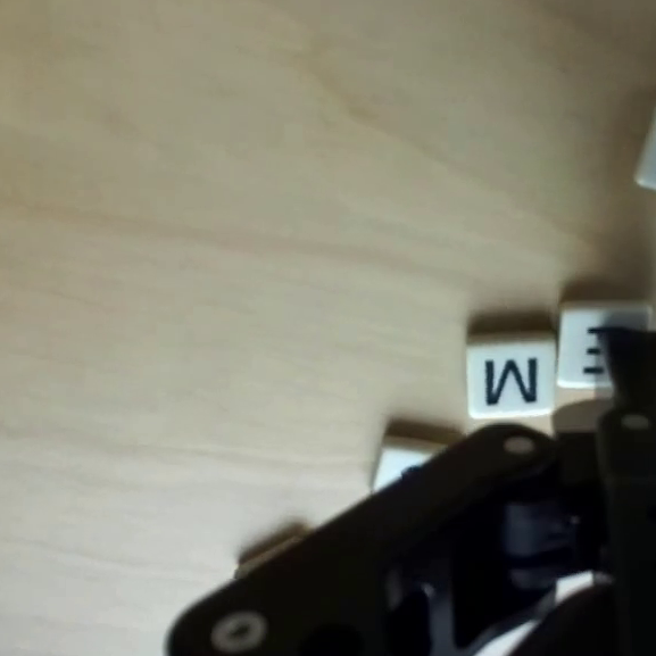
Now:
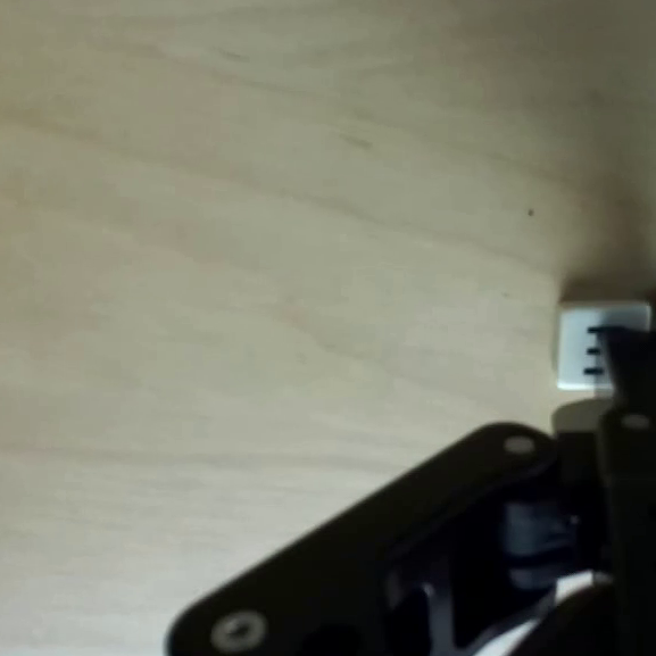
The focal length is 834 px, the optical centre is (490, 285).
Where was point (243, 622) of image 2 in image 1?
on the gripper
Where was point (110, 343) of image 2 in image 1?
[114, 84]
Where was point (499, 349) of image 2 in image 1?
[551, 136]
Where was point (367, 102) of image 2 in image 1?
out of view
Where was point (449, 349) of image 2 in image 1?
[495, 130]
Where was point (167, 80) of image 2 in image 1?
out of view
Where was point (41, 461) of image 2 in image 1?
[30, 221]
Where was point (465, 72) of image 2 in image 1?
out of view
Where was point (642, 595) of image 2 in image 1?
on the gripper
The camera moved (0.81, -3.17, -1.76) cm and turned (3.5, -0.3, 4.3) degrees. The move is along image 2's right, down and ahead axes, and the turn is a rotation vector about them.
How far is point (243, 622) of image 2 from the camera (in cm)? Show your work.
In image 1: it moves with the camera, so can't triangulate
Estimated depth: about 8.7 cm
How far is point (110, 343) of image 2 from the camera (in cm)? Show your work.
In image 1: (114, 84)
Lens distortion: small
Without the rotation = (114, 84) rotated by (-3.5, 0.3, -4.3) degrees = (112, 166)
Disparity in y = 166 - 343 = -177 px
Pixels from centre = 166 - 285 = -119 px
Depth = (focal length * move down - pixels from centre * move ahead) / disparity = (834 * (-3.17) - (-119) * (-1.76)) / (-177) = (-2643.78 - 209.44) / (-177) = -2853.22 / (-177) = 16.1 cm
